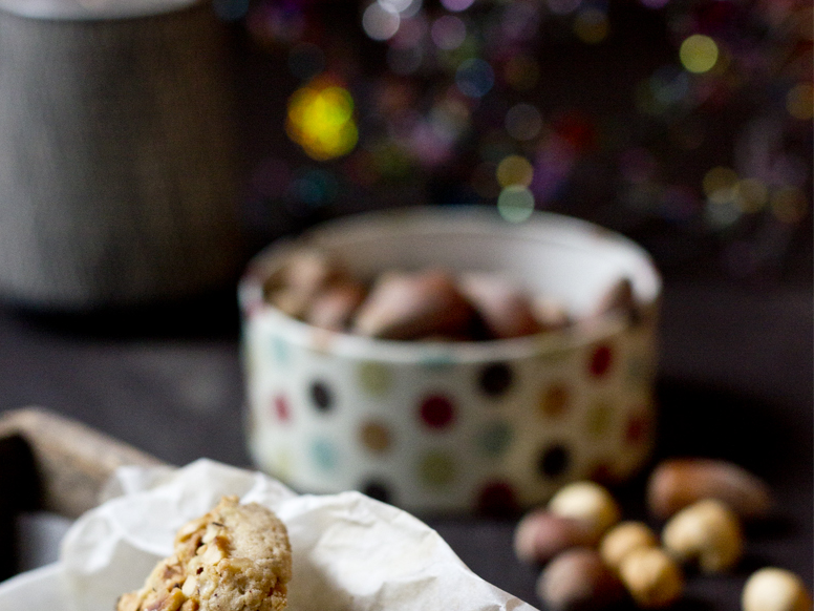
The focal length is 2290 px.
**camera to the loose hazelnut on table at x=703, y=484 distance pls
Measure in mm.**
It's about 529 millimetres away.

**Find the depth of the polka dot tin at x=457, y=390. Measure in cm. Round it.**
Roughly 52 centimetres from the viewpoint.

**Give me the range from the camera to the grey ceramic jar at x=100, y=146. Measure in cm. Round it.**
Around 61 centimetres.

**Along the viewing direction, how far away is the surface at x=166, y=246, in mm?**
It's about 633 millimetres away.

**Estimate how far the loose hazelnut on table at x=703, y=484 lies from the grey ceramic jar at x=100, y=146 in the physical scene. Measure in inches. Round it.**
It comes to 8 inches.

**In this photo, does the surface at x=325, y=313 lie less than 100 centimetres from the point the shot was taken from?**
Yes

